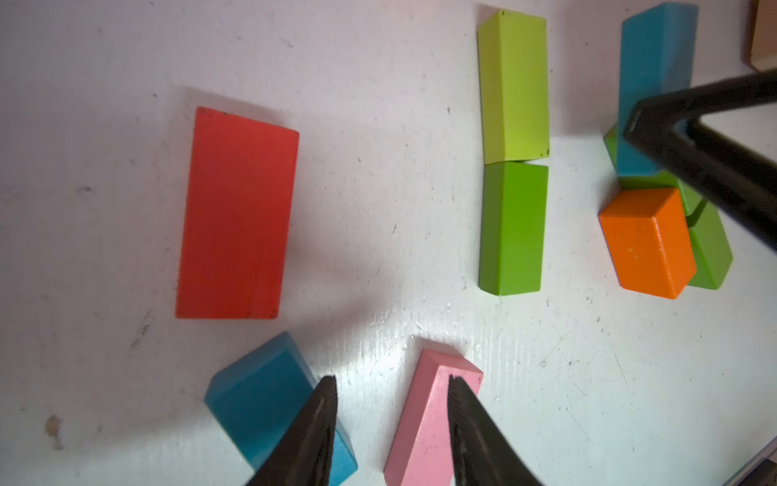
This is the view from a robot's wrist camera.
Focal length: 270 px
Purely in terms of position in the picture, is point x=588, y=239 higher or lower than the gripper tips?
higher

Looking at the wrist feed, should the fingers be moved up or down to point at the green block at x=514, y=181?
up

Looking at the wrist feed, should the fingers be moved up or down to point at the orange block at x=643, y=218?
up

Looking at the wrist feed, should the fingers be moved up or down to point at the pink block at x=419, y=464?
down

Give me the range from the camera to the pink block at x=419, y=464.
12.2 cm

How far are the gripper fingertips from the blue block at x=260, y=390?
4.5 cm

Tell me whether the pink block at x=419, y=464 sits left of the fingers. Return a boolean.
false

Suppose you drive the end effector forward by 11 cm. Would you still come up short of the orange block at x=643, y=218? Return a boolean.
false

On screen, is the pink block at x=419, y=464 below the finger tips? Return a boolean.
true

